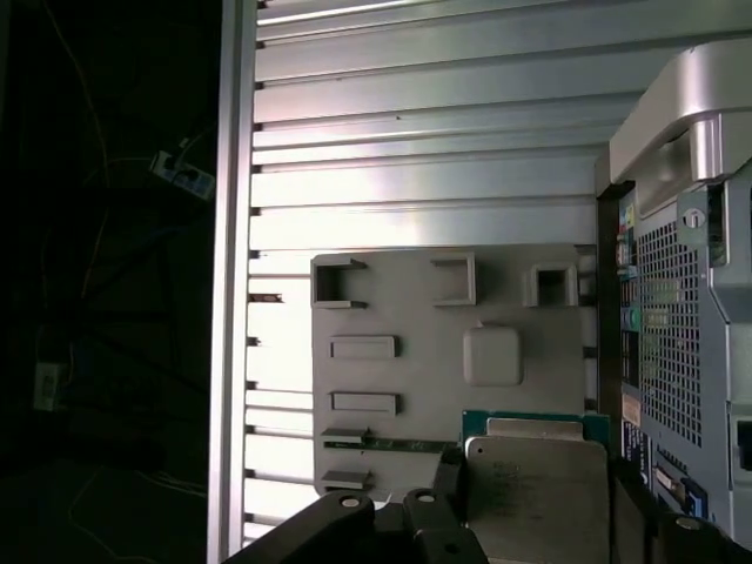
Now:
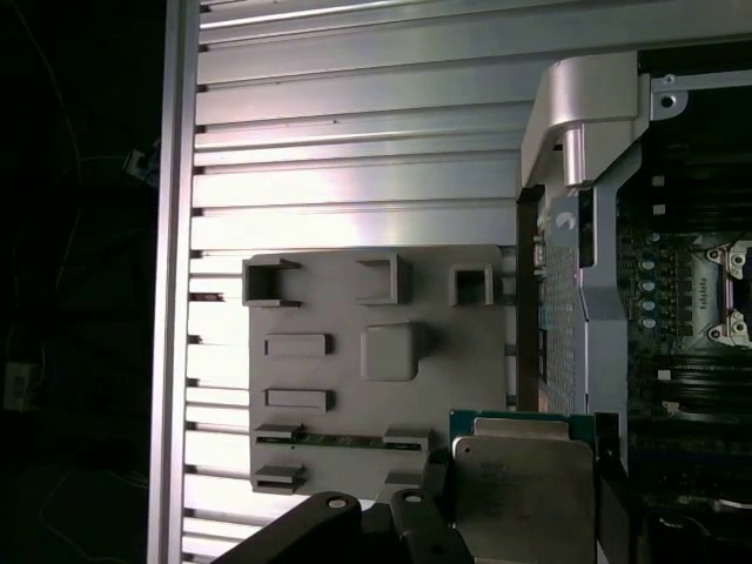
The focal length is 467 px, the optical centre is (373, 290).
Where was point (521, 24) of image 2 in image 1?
[596, 14]
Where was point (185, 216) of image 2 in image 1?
[243, 216]
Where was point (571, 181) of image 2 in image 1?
[701, 175]
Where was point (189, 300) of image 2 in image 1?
[248, 301]
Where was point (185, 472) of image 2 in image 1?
[244, 477]
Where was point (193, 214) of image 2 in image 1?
[251, 214]
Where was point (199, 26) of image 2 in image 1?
[256, 22]
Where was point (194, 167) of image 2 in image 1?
[252, 166]
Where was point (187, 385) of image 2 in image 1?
[246, 388]
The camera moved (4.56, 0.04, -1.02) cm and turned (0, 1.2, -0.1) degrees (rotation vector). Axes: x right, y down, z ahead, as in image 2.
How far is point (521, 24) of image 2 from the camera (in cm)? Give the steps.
In image 1: (596, 14)
Lens distortion: small
Corrected for the turn = (596, 14) rotated by (0, -1.2, 0.1) degrees = (585, 17)
Parallax in x = 585 − 521 = 64 px
Pixels from centre = 585 − 373 = 212 px
Depth = (focal length × move right − pixels from centre × move ahead) ÷ parallax = (467 × 4.56 − 212 × (-1.02)) ÷ 64 = (2129.52 − (-216.24)) ÷ 64 = 2345.76 ÷ 64 = 36.7 cm
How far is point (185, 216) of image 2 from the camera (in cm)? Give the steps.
In image 1: (243, 216)
Lens distortion: small
Corrected for the turn = (243, 216) rotated by (0, -1.2, 0.1) degrees = (233, 215)
Parallax in x = 233 − 185 = 48 px
Pixels from centre = 233 − 373 = -140 px
Depth = (focal length × move right − pixels from centre × move ahead) ÷ parallax = (467 × 4.56 − (-140) × (-1.02)) ÷ 48 = (2129.52 − 142.8) ÷ 48 = 1986.72 ÷ 48 = 41.4 cm
